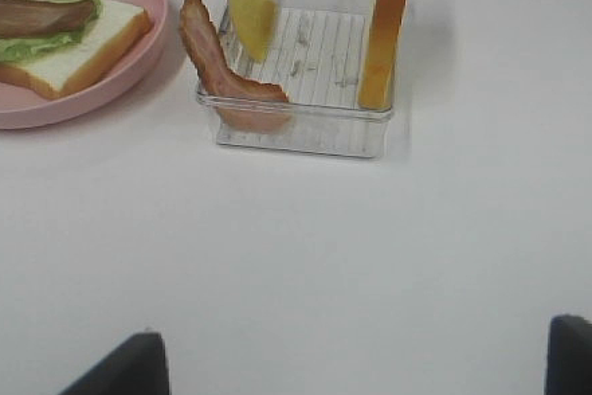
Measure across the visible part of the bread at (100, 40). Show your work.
Real span ≈ 11.3 cm
Edge pixels: (11, 82), (150, 18)
Span in the image = √((150 − 11)² + (82 − 18)²) = 153 px
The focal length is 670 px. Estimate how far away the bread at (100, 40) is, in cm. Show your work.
Distance from the camera = focal length × real span / span in the image = 670 × 11.3 / 153 = 49.5 cm
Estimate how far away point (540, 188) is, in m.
0.459
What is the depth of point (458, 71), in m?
0.535
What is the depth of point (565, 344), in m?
0.110
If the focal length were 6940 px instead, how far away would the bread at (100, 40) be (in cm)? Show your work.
Distance from the camera = focal length × real span / span in the image = 6940 × 11.3 / 153 = 512.6 cm
